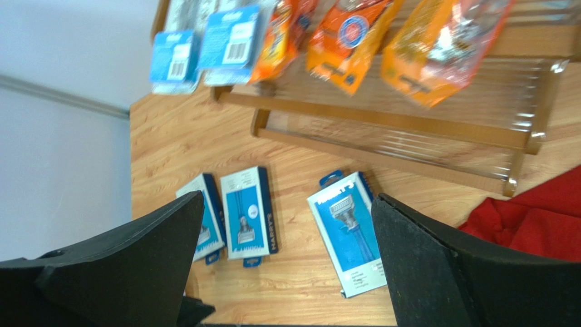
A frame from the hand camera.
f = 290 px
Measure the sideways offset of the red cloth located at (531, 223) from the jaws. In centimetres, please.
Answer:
32.0 centimetres right to line up with the red cloth located at (531, 223).
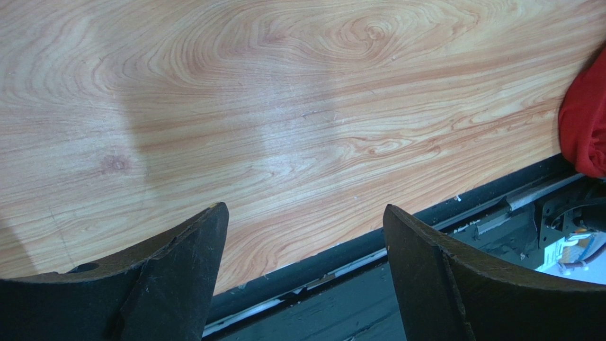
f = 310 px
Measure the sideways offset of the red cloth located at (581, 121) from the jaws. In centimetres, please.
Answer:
30.2 centimetres right to line up with the red cloth located at (581, 121).
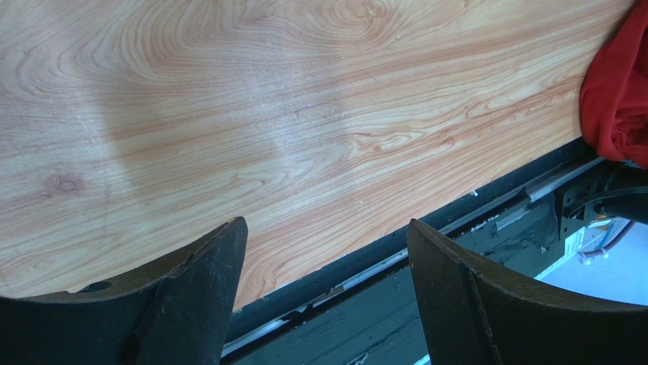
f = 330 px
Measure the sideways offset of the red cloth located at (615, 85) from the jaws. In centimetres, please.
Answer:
28.2 centimetres right to line up with the red cloth located at (615, 85).
